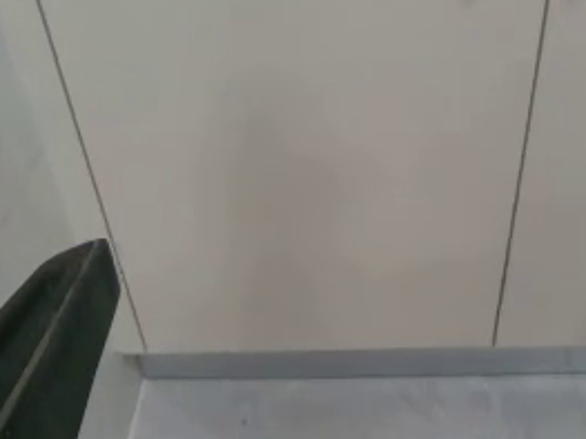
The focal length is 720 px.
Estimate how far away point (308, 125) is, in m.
0.635
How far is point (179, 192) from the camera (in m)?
0.687
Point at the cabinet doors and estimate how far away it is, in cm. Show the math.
Location: (293, 105)
Edges: (79, 116), (524, 116)
Size in pixels = 524 - 79 = 445 px
Physical size: about 39.3 cm
Distance from the camera = focal length * physical size / size in pixels = 720 * 39.3 / 445 = 63.6 cm
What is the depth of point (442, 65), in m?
0.597
